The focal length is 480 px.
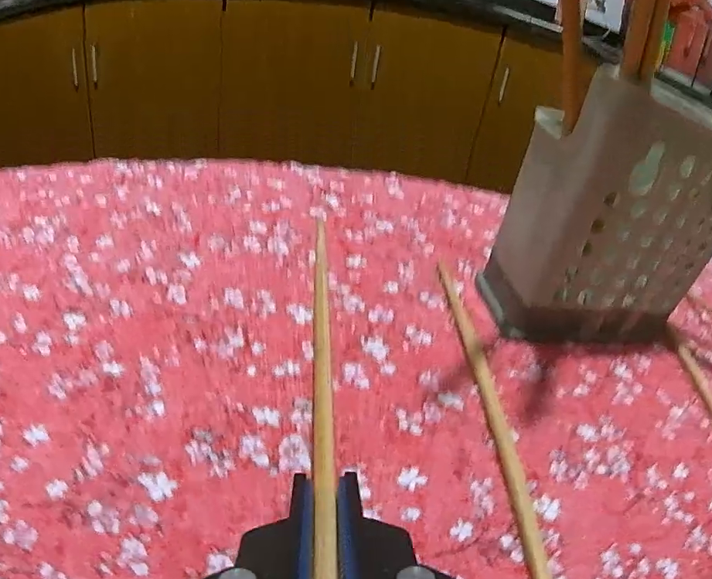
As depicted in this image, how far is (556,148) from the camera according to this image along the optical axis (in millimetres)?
194

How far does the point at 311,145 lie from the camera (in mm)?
1344

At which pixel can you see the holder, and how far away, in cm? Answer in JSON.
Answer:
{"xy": [612, 230], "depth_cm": 19.9}

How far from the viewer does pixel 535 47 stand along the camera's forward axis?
1207mm

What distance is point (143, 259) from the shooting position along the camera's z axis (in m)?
0.239

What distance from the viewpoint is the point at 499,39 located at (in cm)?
119.0

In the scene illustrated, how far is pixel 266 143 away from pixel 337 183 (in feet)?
3.506

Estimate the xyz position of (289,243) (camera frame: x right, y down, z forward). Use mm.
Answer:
(-37, -27, 270)

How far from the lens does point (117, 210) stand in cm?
27.4

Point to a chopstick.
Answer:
(321,362)

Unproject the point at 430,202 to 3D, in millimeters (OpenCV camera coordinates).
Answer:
(54, -64, 340)

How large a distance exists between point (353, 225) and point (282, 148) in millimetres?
1123

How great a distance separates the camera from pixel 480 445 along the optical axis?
181 millimetres

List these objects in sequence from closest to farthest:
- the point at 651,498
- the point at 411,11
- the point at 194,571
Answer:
the point at 194,571 < the point at 651,498 < the point at 411,11

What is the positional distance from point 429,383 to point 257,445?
8.1cm

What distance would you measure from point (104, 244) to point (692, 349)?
38.4cm

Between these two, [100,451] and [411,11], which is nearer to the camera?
[100,451]

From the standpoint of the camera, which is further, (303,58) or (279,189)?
(303,58)

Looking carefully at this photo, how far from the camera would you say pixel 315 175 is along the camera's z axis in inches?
13.47

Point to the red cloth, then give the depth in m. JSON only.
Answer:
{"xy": [16, 362], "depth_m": 0.171}
